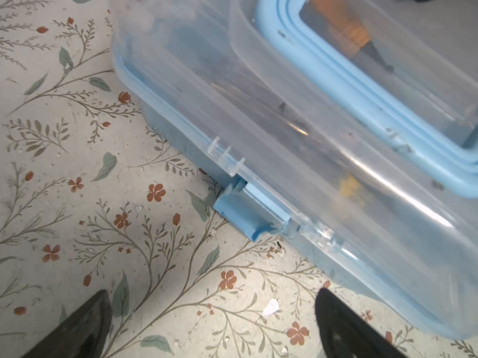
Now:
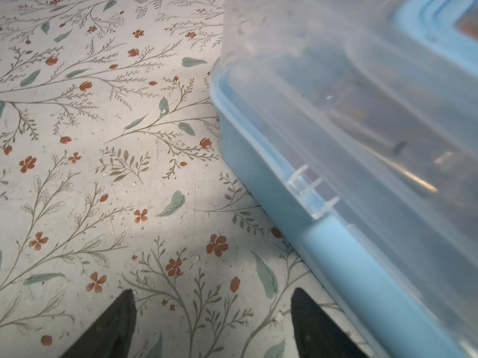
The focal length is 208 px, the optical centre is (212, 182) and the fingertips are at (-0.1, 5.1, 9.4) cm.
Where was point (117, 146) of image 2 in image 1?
[24, 117]
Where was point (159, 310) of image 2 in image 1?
[117, 256]
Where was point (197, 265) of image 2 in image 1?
[142, 213]
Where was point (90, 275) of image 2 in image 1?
[43, 249]
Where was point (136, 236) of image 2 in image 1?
[78, 204]
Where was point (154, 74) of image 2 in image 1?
[41, 17]
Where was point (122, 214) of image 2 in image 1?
[56, 188]
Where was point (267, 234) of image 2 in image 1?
[197, 173]
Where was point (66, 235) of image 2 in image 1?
[0, 222]
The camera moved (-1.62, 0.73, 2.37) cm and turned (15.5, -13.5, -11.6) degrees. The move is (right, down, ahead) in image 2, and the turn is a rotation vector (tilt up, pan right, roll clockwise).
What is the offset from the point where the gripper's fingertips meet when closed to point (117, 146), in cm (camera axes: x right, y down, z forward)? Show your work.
Match in image 1: (24, 117)
Lens distortion: small
With the camera's turn undone = (24, 117) rotated by (-15.5, 13.5, 11.6) degrees = (114, 156)
Disparity in y = 156 − 146 = 10 px
Pixels from centre = 156 − 182 = -26 px
Depth = (focal length × move down − pixels from centre × move ahead) / disparity = (208 × 0.73 − (-26) × 2.37) / 10 = (151.84 − (-61.62)) / 10 = 213.46 / 10 = 21.3 cm
Right of the camera ≈ -9.8 cm
Down from the camera ≈ -3.5 cm
From the fingertips = (right, down, depth) − fingertips = (-9.8, -3.5, 21.3) − (-0.1, 5.1, 9.4) = (-9.7, -8.6, 11.9) cm
Between the fingers? no
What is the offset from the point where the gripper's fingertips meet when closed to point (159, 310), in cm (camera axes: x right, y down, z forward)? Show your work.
Match in image 1: (117, 256)
Lens distortion: small, but non-square pixels can throw off triangulation
Estimated depth ≈ 14.5 cm
Right of the camera ≈ -3.7 cm
Down from the camera ≈ 8.3 cm
From the fingertips = (right, down, depth) − fingertips = (-3.7, 8.3, 14.5) − (-0.1, 5.1, 9.4) = (-3.6, 3.2, 5.1) cm
Between the fingers? no
